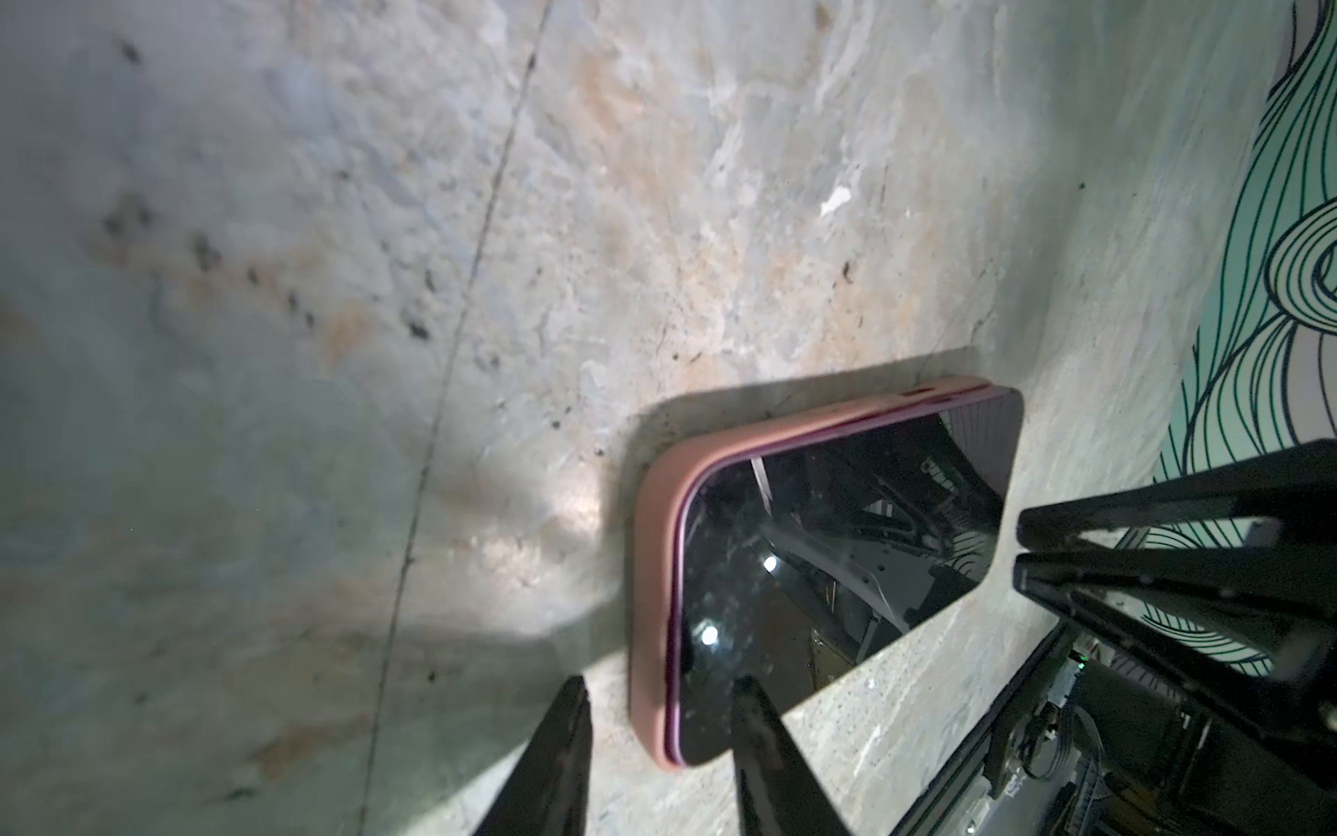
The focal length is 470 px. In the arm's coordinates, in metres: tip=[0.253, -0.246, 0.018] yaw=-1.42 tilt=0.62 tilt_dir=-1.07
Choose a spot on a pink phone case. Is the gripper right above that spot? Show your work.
Pink phone case: at (702, 454)
Where the gripper would land: (646, 692)
Offset right in the image ≈ 0.012 m
Offset up in the image ≈ 0.047 m
Image right, in the arm's axes = (cos(yaw), sin(yaw)) = (cos(-1.42), sin(-1.42)) = (0.150, -0.989)
Image up, in the arm's axes = (-sin(yaw), cos(yaw)) = (0.989, 0.150)
Move = offset right × image right + offset up × image up = 0.012 × (0.150, -0.989) + 0.047 × (0.989, 0.150) = (0.048, -0.005) m
New position = tip + move = (0.253, -0.246) + (0.048, -0.005) = (0.301, -0.251) m
Length of the move = √(0.048² + (-0.005)²) = 0.048 m
Lined up (within 0.02 m)? 0.048 ≥ 0.02, so no
